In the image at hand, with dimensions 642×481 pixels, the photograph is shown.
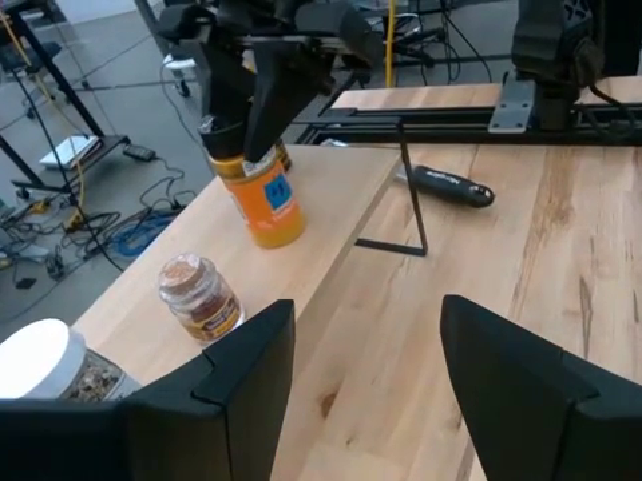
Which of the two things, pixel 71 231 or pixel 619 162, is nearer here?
pixel 619 162

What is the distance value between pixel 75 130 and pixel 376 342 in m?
3.39

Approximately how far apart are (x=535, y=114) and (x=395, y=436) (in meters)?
0.47

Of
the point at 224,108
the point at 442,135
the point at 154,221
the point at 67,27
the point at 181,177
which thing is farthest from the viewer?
the point at 67,27

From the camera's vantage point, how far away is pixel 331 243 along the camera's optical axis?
351 millimetres

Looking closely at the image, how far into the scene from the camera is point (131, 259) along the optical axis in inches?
78.52

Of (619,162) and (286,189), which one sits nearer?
(286,189)

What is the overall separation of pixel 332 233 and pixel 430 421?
18.5cm

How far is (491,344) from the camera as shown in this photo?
0.256 ft

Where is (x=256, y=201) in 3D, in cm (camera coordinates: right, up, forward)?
(-5.0, 3.1, 34.0)

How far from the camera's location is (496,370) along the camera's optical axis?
0.08m

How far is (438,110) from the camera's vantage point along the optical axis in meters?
0.73

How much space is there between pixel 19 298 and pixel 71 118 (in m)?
1.80

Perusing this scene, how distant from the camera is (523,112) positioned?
24.29 inches

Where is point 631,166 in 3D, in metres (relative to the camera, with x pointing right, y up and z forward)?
(0.385, 0.092, 0.522)

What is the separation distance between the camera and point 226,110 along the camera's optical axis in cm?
33.3

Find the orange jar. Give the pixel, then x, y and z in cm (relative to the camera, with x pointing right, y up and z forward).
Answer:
(265,201), at (-4.3, 3.1, 34.3)

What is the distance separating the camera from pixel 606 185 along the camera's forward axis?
513mm
